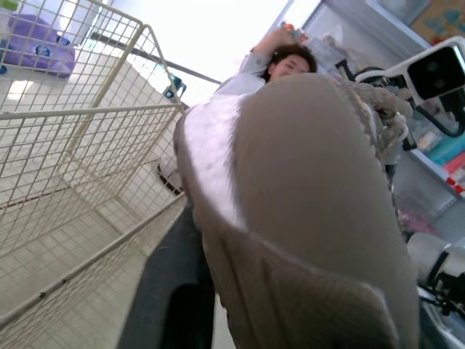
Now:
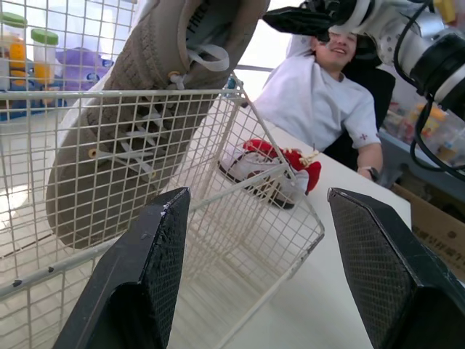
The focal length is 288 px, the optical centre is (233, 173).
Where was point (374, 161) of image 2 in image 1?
hidden
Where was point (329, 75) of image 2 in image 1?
hidden
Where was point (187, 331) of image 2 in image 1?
[112, 322]
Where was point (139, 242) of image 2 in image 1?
on the gripper
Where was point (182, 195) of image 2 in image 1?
on the gripper
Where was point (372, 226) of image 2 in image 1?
on the gripper
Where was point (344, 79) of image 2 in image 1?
hidden
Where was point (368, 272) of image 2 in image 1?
on the gripper
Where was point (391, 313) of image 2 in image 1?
on the gripper
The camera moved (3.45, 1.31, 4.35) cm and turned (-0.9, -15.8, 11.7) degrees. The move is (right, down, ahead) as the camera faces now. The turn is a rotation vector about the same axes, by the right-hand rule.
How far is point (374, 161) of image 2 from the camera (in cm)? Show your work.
Match in image 1: hidden, so can't triangulate
Depth ≈ 96.6 cm
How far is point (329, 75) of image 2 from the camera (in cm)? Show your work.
Match in image 1: hidden, so can't triangulate
Depth ≈ 105.4 cm
